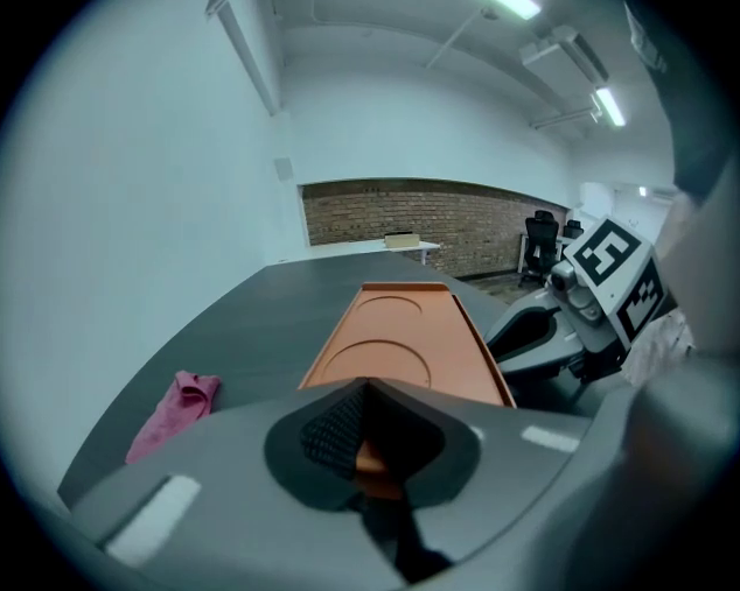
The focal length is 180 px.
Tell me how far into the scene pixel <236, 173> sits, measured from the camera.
Close to 61.0 centimetres.
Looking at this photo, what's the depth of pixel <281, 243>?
Maybe 130.1 centimetres.
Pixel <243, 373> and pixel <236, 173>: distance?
Close to 91.8 centimetres.
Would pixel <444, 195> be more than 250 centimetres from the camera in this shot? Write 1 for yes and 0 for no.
0
